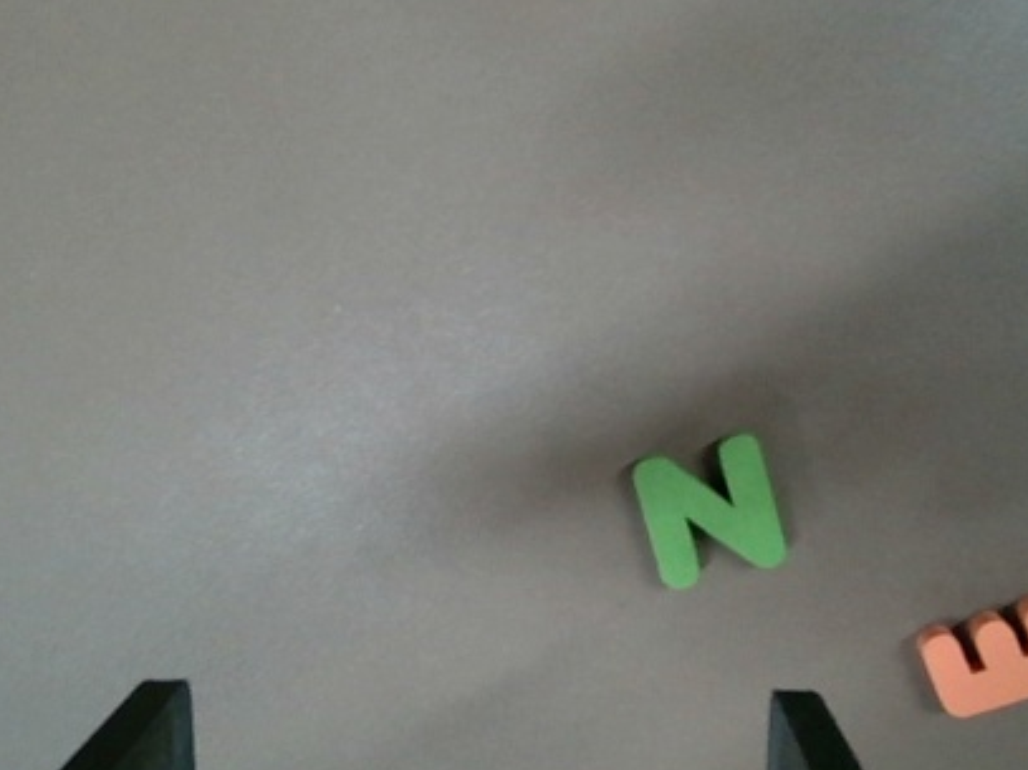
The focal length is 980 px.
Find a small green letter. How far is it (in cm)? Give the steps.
Location: (746, 521)
Edges: (648, 528), (773, 496)
Size in the image = √((773 − 648)² + (528 − 496)²) = 129 px
Real size ≈ 3.0 cm
Distance from the camera = focal length × real size / size in the image = 980 × 3.0 / 129 = 22.8 cm
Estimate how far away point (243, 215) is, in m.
0.24
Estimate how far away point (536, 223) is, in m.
0.23
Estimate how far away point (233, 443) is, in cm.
24.6
